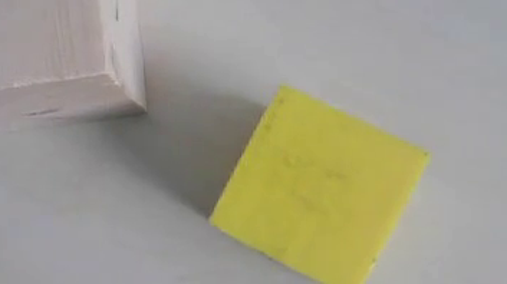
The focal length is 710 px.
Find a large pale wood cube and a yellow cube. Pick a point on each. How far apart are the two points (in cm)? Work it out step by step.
Large pale wood cube: at (19, 27), depth ≈ 26.3 cm
Yellow cube: at (316, 195), depth ≈ 25.9 cm
Gap in the image plane ≈ 12.6 cm
Depth gap = 26.3 - 25.9 = 0.4 cm
Total distance = sqrt(gap in the image plane^2 + depth gap^2) = sqrt(12.6^2 + 0.4^2) = 12.6 cm
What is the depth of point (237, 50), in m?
0.33
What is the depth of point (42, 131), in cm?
34.4
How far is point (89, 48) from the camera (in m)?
0.26
